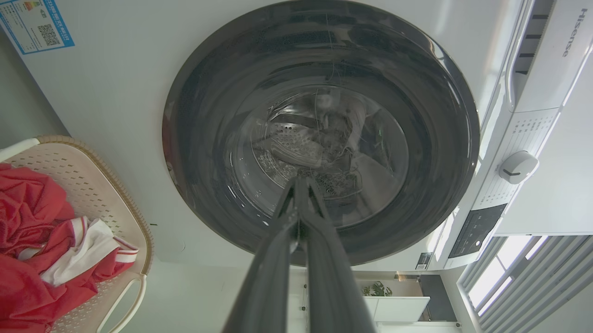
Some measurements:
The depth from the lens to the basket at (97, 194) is 379 millimetres.
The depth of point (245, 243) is 489 millimetres.
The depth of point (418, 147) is 338 millimetres.
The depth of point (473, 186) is 390 millimetres.
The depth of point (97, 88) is 349 millimetres.
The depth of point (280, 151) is 430 millimetres.
